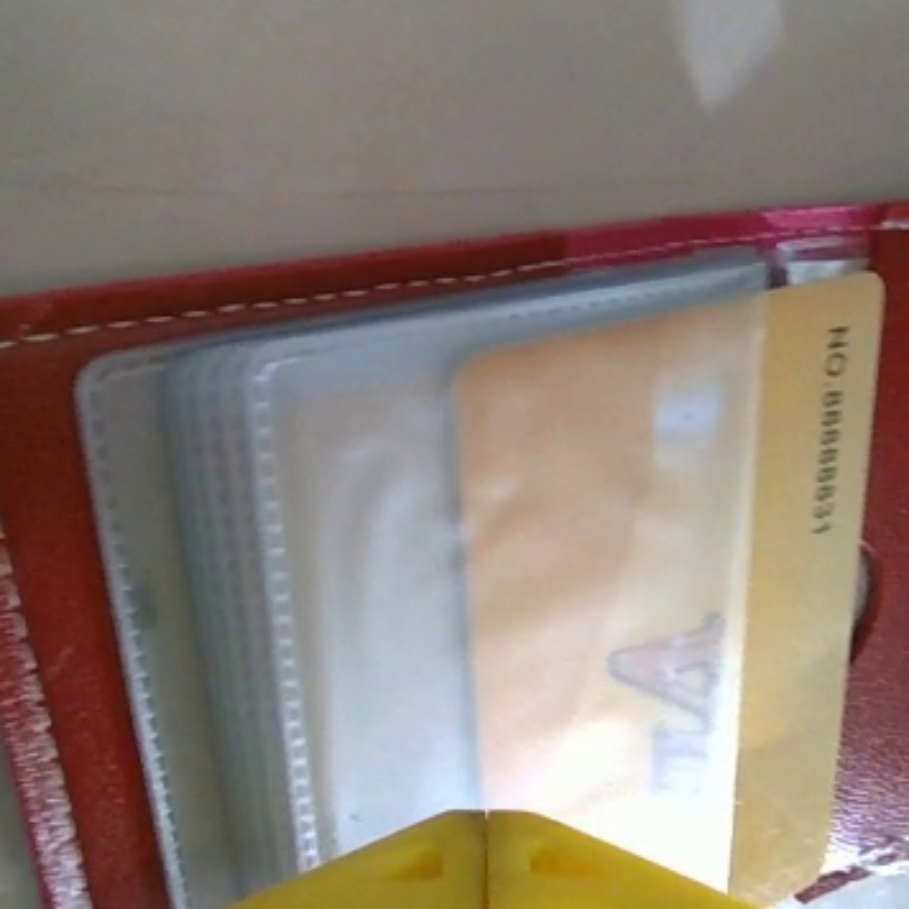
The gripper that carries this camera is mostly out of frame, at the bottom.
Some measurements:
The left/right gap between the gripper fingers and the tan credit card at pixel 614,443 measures 0.012 metres to the right.
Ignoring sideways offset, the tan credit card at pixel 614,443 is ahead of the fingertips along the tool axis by 0.022 metres.
